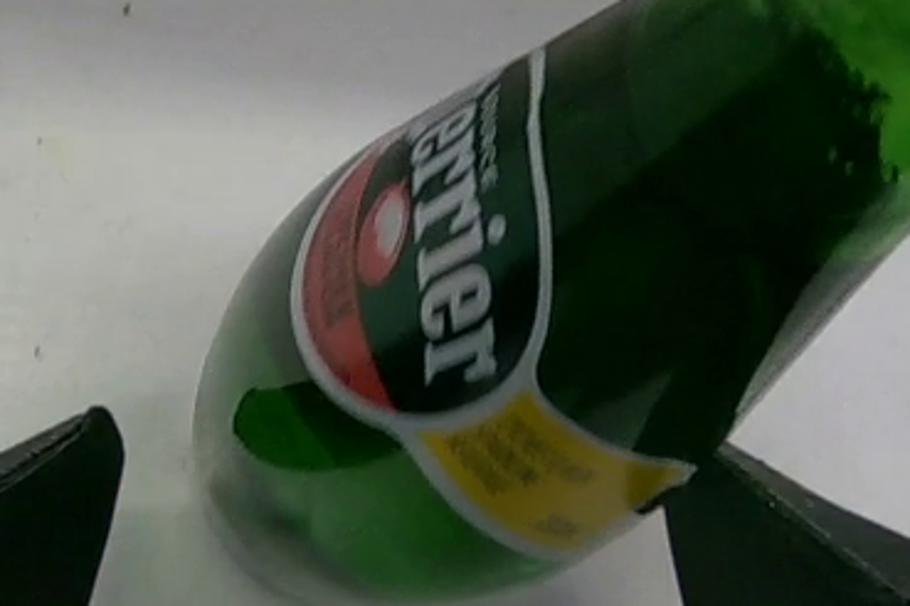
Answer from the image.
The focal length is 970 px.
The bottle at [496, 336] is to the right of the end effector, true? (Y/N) Y.
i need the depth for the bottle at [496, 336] Approximately 98 millimeters.
